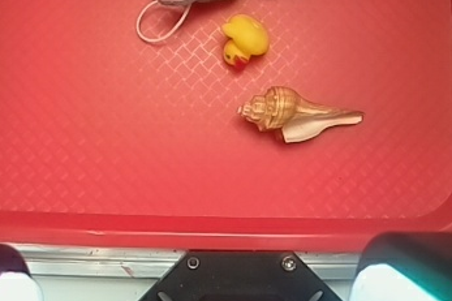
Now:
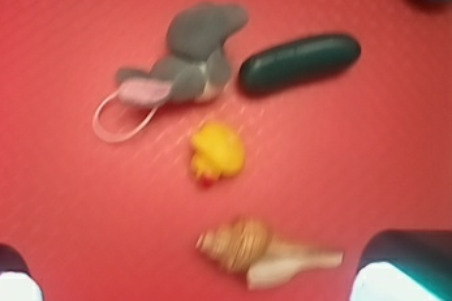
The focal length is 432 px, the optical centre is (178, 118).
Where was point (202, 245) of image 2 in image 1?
[242, 113]
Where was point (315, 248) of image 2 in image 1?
[337, 110]
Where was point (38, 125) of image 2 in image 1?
[89, 39]
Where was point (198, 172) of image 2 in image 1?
[231, 57]
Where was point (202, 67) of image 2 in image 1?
out of view
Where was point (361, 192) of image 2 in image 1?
[372, 61]
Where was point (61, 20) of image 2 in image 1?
out of view
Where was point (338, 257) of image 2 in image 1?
[357, 116]
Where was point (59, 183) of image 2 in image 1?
[113, 84]
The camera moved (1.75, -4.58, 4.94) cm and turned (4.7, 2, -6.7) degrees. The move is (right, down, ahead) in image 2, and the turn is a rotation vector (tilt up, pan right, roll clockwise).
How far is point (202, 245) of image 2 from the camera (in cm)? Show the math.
Same point in image 1: (242, 113)
Lens distortion: small
Without the rotation = (242, 113) rotated by (-4.7, -2, 6.7) degrees = (225, 155)
Shift in y = 155 - 245 = -90 px
Pixels from centre = 155 - 118 = 37 px
Depth = (focal length · move down - pixels from centre · move ahead) / shift = (432 · (-4.58) - 37 · 4.94) / (-90) = (-1978.56 - 182.78) / (-90) = -2161.34 / (-90) = 24.0 cm
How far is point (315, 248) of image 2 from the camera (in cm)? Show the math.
Same point in image 1: (337, 110)
Lens distortion: small
Without the rotation = (337, 110) rotated by (-4.7, -2, 6.7) degrees = (318, 163)
Shift in y = 163 - 248 = -85 px
Pixels from centre = 163 - 118 = 45 px
Depth = (focal length · move down - pixels from centre · move ahead) / shift = (432 · (-4.58) - 45 · 4.94) / (-85) = (-1978.56 - 222.3) / (-85) = -2200.86 / (-85) = 25.9 cm
